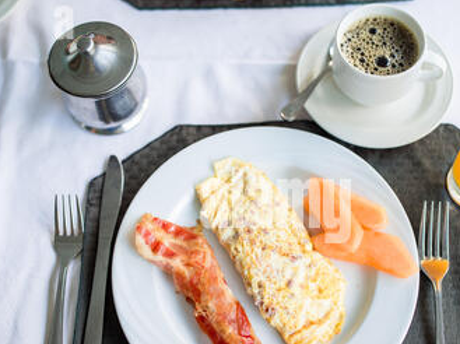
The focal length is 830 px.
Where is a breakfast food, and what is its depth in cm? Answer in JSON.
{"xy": [273, 255], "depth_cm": 73.8}
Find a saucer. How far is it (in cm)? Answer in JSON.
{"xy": [374, 118], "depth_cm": 78.8}
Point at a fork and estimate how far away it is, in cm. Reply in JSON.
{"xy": [436, 274], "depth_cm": 74.2}
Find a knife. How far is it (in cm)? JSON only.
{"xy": [101, 270], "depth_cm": 74.0}
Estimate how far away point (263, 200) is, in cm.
75.6
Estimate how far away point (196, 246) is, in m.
0.737
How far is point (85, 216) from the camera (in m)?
0.773
